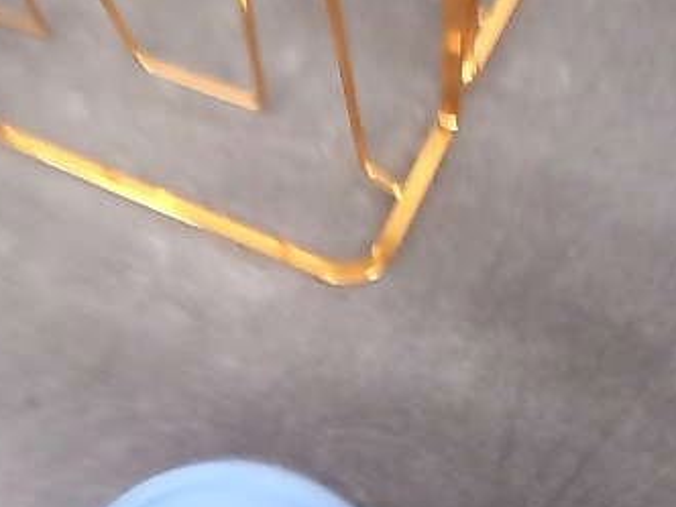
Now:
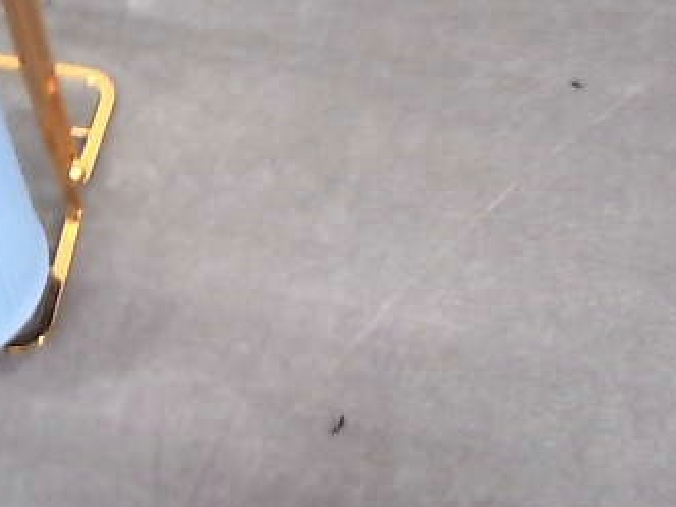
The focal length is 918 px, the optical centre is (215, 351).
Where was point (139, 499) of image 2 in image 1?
[473, 496]
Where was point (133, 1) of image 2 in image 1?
out of view
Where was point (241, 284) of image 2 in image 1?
[661, 244]
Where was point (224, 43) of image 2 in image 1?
out of view
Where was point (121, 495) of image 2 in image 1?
[450, 485]
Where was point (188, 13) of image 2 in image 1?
out of view
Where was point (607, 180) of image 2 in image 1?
out of view
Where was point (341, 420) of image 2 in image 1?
out of view
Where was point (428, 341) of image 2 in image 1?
out of view
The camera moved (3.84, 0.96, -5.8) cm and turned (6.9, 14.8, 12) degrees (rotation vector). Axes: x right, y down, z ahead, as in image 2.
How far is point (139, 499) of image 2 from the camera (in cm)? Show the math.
In image 1: (473, 496)
Lens distortion: small
Corrected for the turn = (473, 496) rotated by (-6.9, -14.8, -12) degrees = (269, 571)
Parallax in x = 269 - 139 = 130 px
Pixels from centre = 269 - 215 = 54 px
Depth = (focal length * move right - pixels from centre * move ahead) / parallax = (918 * 3.84 - 54 * (-5.8)) / 130 = (3525.12 - (-313.2)) / 130 = 3838.32 / 130 = 29.5 cm
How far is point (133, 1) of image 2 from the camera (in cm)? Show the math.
In image 1: out of view, so can't triangulate
Depth by eye: about 39.9 cm
